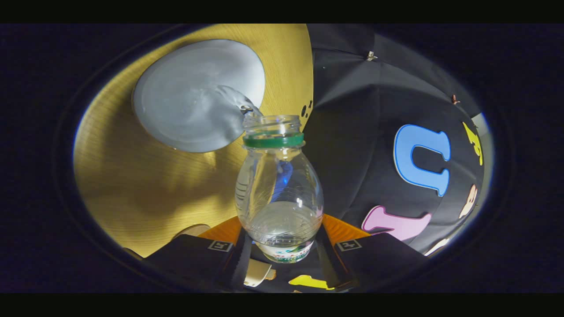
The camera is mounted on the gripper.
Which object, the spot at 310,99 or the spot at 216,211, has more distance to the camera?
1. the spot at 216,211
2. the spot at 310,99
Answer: 2.
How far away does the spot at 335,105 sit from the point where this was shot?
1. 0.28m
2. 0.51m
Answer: 2.
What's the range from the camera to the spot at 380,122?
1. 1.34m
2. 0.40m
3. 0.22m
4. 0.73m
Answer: 2.
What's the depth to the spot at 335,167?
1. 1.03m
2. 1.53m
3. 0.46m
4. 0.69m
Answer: 3.
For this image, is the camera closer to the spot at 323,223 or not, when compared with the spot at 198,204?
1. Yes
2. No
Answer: 1.
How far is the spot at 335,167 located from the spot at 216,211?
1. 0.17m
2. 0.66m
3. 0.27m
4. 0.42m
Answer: 4.
